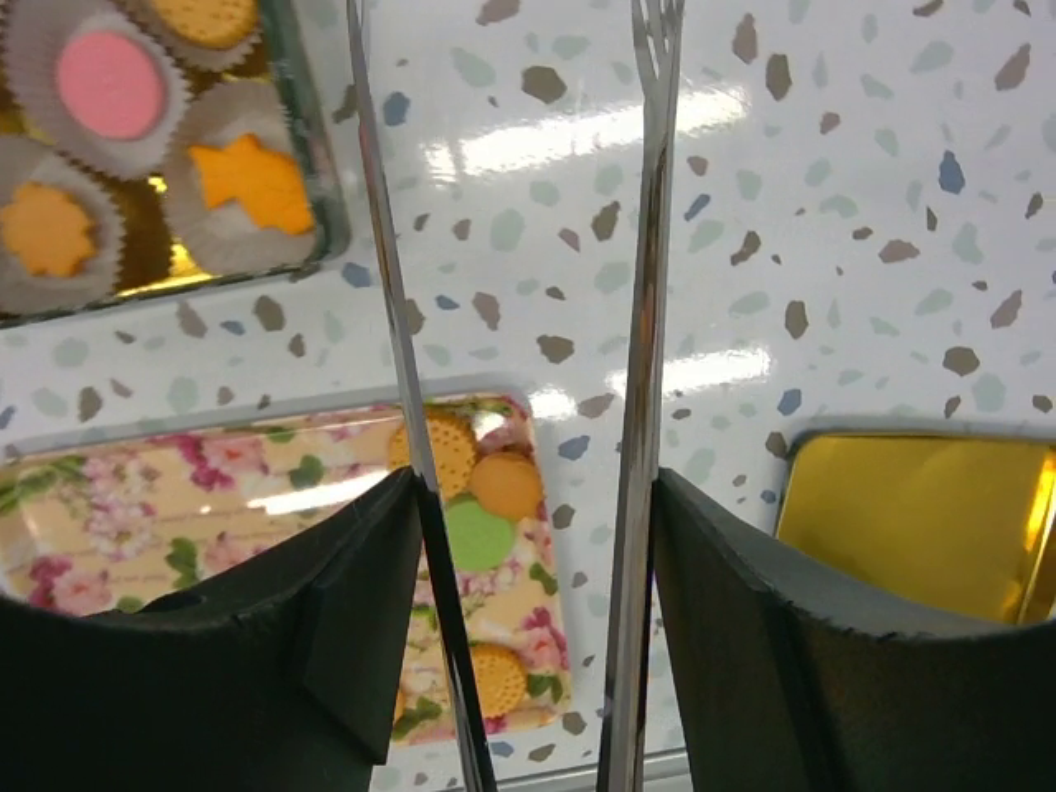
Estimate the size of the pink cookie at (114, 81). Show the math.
True size ≈ 4.4 cm
Edge pixels: (77, 120), (145, 51)
Apparent size = √((145 - 77)² + (120 - 51)²) = 97 px
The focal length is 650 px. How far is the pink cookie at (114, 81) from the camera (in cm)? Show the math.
Distance = focal length × true size / apparent size = 650 × 4.4 / 97 = 29.5 cm
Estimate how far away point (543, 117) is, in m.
0.310
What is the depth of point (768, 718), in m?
0.073
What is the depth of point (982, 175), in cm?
32.6
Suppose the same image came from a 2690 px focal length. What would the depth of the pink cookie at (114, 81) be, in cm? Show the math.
Distance = focal length × true size / apparent size = 2690 × 4.4 / 97 = 122.0 cm
